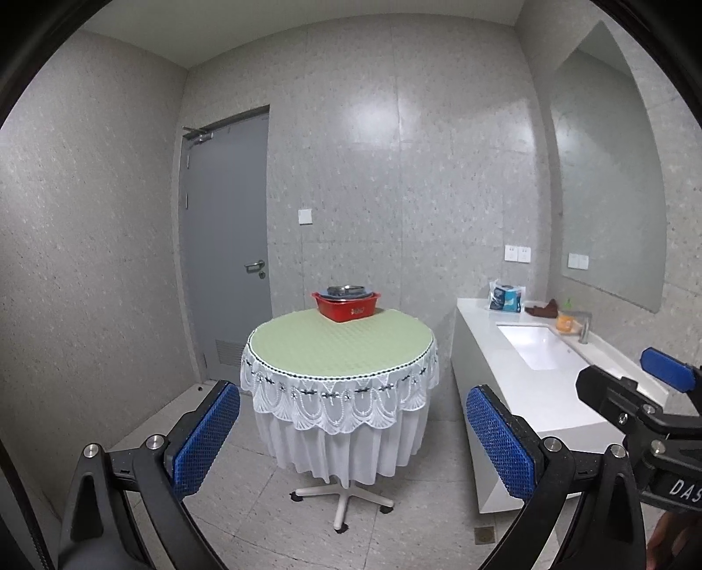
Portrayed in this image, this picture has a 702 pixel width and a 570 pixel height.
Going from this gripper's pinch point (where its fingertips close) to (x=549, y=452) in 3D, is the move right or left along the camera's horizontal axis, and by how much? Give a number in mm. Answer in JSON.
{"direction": "right", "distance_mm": 64}

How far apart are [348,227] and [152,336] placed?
1.594 metres

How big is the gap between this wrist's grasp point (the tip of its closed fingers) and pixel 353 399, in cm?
50.5

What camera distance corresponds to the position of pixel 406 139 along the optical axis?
1.290 meters

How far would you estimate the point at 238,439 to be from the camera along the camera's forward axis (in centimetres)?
142.8

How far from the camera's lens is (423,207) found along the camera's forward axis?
137.5cm

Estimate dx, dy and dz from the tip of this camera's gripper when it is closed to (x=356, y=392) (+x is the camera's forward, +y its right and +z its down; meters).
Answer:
(0.469, 0.013, 0.168)

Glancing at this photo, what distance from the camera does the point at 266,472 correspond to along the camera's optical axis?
1196 mm

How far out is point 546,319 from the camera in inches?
45.22

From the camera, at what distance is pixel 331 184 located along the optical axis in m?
1.447

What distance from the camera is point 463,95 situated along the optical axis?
1.131 metres

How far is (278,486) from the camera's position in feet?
3.647

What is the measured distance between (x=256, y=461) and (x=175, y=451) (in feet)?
5.085

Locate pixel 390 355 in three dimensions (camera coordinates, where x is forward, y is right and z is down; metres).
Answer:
(0.696, 0.101, 0.134)

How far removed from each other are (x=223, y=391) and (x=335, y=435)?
0.598 m

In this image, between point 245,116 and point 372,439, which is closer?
point 372,439

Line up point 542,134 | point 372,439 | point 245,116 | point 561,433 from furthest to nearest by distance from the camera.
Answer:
point 245,116
point 542,134
point 372,439
point 561,433

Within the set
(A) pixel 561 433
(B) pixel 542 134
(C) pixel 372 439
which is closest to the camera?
(A) pixel 561 433

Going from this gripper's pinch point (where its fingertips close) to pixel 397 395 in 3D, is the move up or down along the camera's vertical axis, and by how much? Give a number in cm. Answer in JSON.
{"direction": "down", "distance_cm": 19.0}

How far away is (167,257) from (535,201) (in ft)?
8.285

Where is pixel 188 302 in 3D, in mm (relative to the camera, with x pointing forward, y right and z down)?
(1930, -1316, -13)

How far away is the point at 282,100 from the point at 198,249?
123.9 centimetres

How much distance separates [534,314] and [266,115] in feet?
6.714

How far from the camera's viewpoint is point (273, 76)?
4.326 feet

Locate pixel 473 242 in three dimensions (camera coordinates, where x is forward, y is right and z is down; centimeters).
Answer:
(135.9, 66.8, -33.5)

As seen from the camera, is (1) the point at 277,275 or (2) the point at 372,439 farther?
(1) the point at 277,275

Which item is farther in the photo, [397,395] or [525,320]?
[525,320]
